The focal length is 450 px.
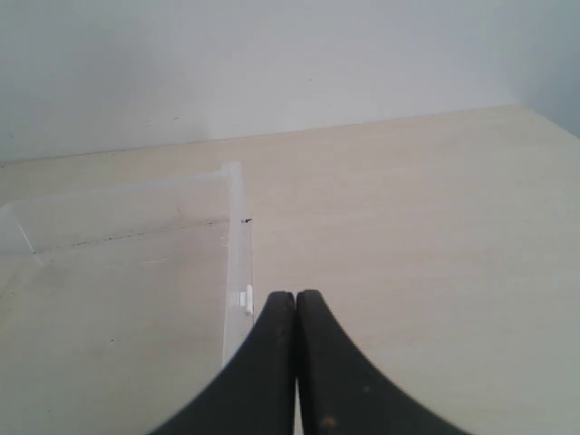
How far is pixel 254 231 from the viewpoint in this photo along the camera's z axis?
0.480 meters

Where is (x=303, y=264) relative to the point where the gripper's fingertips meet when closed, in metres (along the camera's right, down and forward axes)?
(0.012, 0.027, 0.307)

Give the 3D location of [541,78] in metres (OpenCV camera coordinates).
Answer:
(0.398, -0.192, 0.711)

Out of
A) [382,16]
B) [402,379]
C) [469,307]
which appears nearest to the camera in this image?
[402,379]

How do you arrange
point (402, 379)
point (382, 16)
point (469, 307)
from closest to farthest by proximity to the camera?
1. point (402, 379)
2. point (469, 307)
3. point (382, 16)

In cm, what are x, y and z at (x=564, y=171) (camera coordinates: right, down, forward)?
(32.9, -3.4, 53.9)

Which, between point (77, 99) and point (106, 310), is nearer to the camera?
point (106, 310)

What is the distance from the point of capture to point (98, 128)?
67.0 centimetres

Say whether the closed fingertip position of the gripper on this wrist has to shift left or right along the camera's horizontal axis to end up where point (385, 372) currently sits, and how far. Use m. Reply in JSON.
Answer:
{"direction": "right", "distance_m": 0.067}

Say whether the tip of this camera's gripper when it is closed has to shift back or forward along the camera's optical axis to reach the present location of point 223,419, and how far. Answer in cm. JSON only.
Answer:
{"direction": "back", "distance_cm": 5.6}

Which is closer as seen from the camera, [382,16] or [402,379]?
[402,379]

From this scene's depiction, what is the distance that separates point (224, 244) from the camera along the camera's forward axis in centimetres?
46.4

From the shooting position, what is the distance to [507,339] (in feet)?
1.101

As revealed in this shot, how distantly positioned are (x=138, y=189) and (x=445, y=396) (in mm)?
330

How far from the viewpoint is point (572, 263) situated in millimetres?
401

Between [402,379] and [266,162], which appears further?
[266,162]

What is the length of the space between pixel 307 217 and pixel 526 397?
0.265 m

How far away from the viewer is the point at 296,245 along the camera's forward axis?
1.490 feet

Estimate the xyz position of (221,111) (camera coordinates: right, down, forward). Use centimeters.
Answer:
(-10.2, -13.4, 67.7)

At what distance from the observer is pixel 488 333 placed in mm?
342

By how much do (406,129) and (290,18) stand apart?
0.238 metres

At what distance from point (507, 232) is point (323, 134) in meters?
0.325

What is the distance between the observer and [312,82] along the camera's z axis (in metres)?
0.665

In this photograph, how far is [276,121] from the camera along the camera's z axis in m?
0.699

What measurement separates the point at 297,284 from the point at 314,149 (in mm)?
292

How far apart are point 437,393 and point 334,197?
268 millimetres

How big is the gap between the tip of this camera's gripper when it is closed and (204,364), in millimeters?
242
